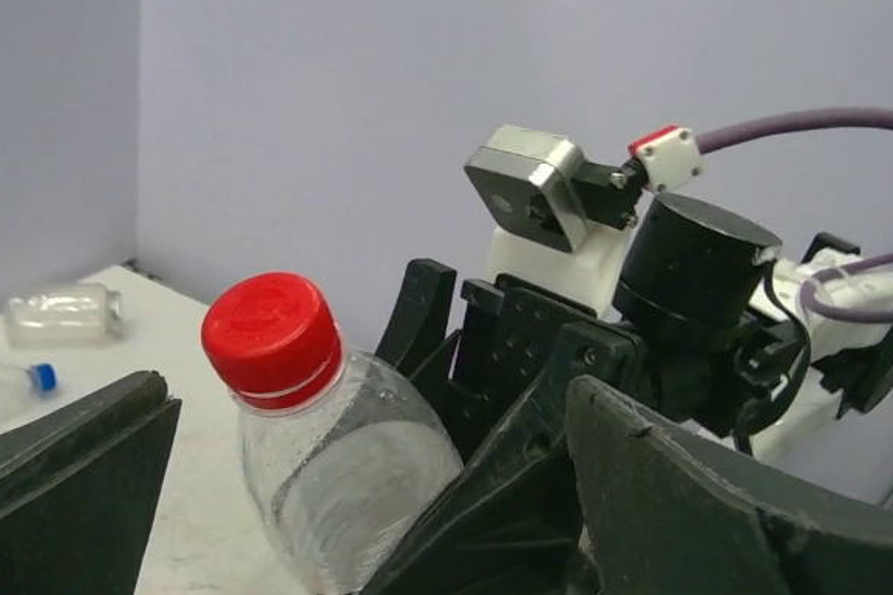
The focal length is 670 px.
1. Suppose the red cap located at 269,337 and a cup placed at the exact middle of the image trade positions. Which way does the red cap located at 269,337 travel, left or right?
right
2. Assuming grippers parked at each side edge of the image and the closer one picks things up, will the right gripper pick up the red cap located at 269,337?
no
